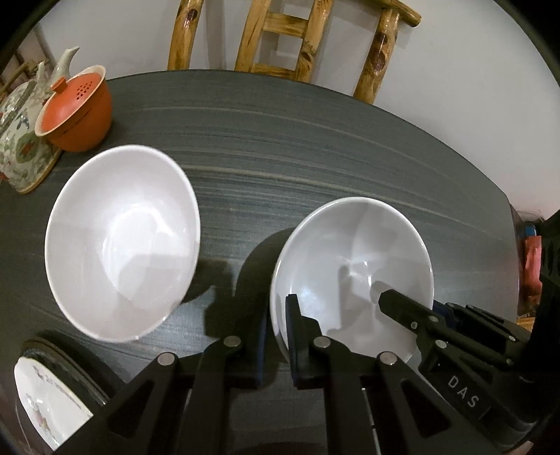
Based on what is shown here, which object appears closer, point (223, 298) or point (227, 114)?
point (223, 298)

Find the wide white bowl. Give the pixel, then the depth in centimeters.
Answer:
[350, 266], 15.2 centimeters

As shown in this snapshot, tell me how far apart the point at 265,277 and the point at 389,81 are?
0.467 m

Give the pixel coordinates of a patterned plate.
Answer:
[49,410]

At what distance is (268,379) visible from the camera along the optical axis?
0.147 metres

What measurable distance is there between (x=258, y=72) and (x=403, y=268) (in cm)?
37.0

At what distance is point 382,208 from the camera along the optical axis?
0.380ft

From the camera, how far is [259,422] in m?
0.136

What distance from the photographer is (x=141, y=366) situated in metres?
0.126

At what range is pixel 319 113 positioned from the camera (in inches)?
8.17

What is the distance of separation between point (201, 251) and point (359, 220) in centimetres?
11.5

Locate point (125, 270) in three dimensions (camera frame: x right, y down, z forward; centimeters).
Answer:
(-11.5, 2.2, 13.3)

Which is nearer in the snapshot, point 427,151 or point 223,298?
point 223,298

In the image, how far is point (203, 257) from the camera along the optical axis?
15.5cm

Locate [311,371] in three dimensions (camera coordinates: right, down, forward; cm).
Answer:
(1.2, 4.5, 6.3)

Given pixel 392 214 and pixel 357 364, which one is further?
pixel 392 214

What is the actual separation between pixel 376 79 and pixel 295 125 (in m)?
0.203

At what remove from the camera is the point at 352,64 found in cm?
30.1

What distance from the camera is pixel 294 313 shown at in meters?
0.094
